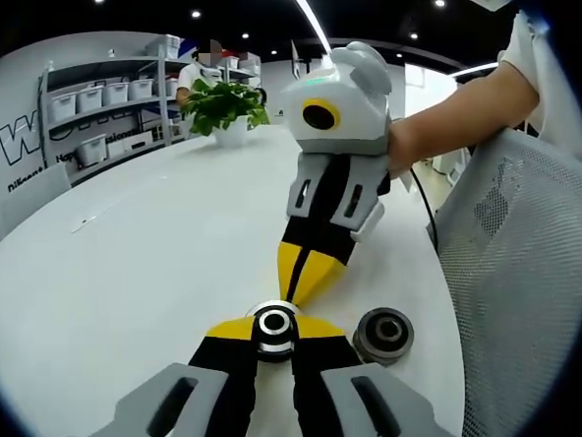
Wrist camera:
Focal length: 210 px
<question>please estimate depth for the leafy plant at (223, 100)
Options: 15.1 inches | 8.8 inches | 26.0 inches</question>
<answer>26.0 inches</answer>
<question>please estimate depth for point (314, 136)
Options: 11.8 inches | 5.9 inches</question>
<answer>5.9 inches</answer>
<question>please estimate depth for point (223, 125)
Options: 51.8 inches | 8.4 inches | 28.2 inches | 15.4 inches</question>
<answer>28.2 inches</answer>
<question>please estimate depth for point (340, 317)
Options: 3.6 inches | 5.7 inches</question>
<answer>5.7 inches</answer>
